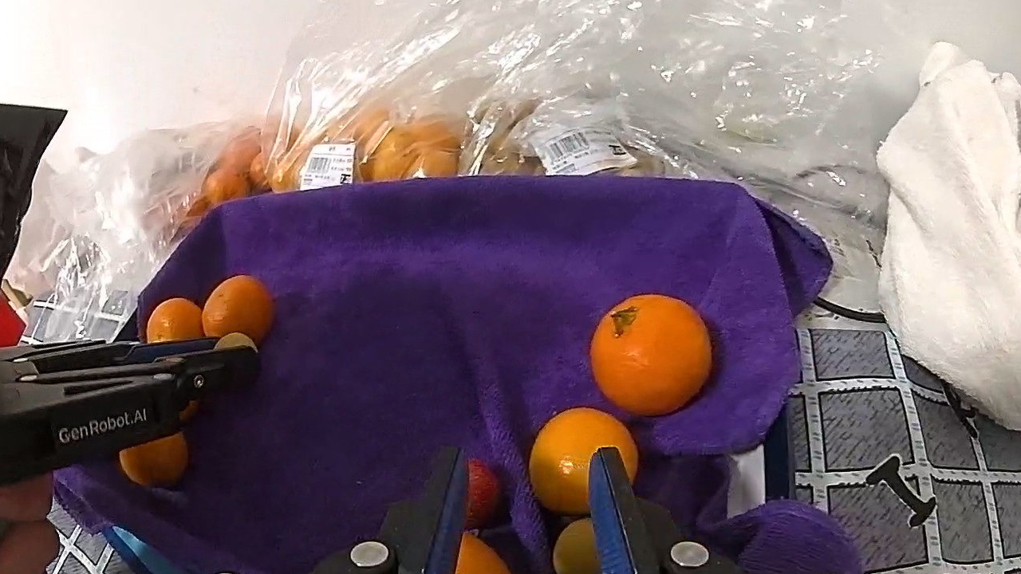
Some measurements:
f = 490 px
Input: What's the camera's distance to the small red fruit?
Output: 5.9 inches
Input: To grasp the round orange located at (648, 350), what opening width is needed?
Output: 1.6 inches
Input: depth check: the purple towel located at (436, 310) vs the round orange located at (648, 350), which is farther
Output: the purple towel
